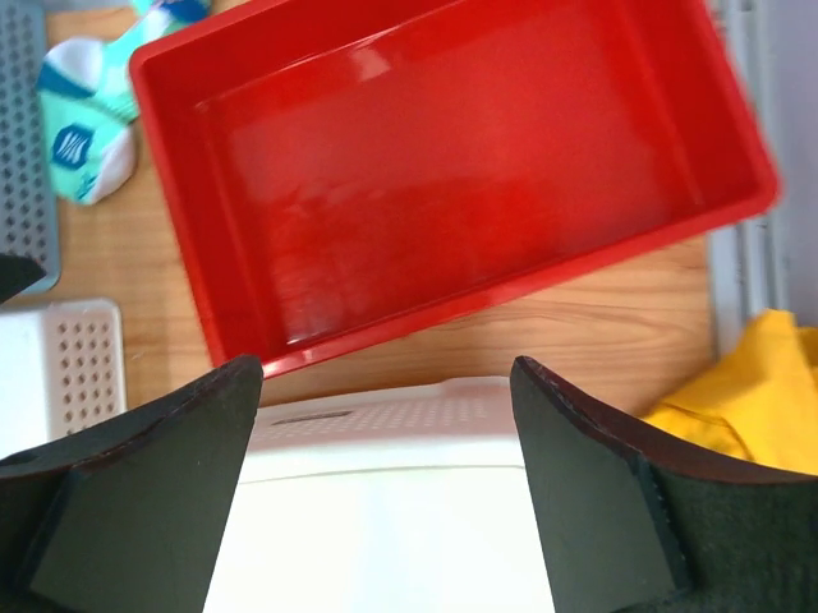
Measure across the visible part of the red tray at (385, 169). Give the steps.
Physical size ≈ 43.4 cm
Edges: (173, 217), (720, 44)
Size in pixels = √((720 − 173)² + (217 − 44)²) = 574 px
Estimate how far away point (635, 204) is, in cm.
42.5
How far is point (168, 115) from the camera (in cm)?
42.1
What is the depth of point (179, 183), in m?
0.404
